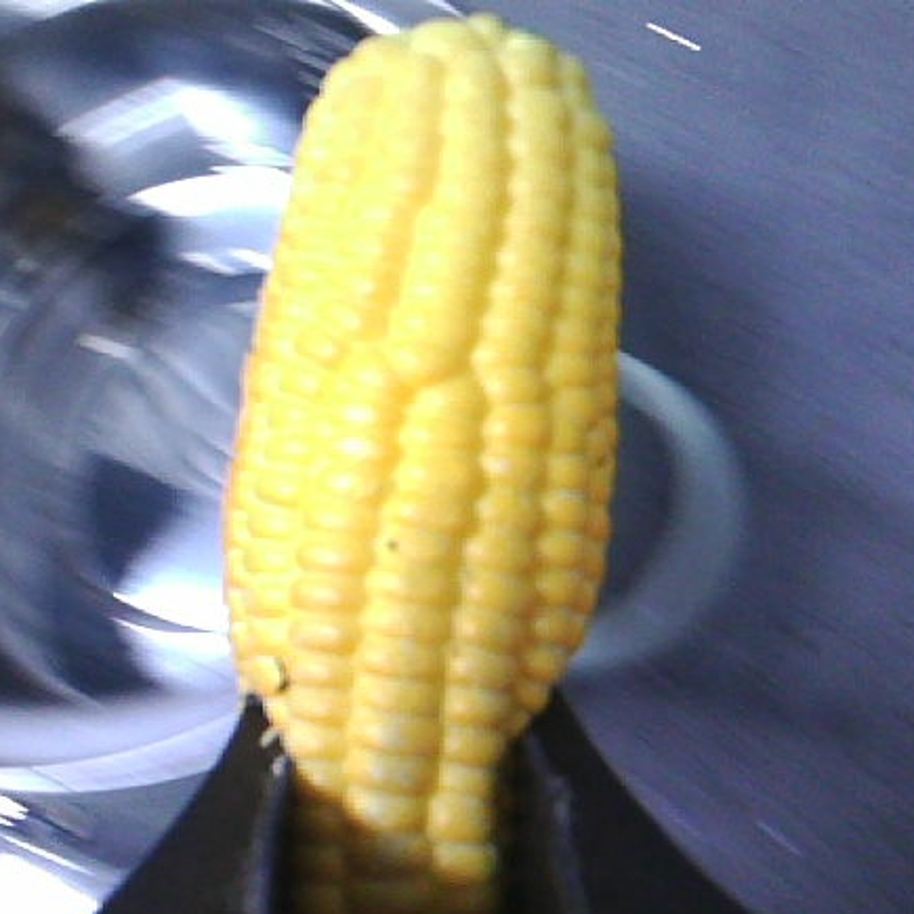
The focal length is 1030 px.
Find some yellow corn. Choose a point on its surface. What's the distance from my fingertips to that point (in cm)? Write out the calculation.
Where the fingertips would meet: pixel (379, 761), depth: about 11.7 cm
Yellow corn: pixel (423, 473), depth: about 9.2 cm
Ahead = object depth - fingertip depth = 9.2 - 11.7 = -2.5 cm
Right of the fingertips: about 0.4 cm
Down from the fingertips: about -3.3 cm
Total distance = sqrt(ahead^2 + right^2 + down^2) = sqrt((-2.5)^2 + 0.4^2 + (-3.3)^2) = 4.2 cm
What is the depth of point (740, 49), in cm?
40.8
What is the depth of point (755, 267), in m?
0.367
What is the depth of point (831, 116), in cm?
38.6
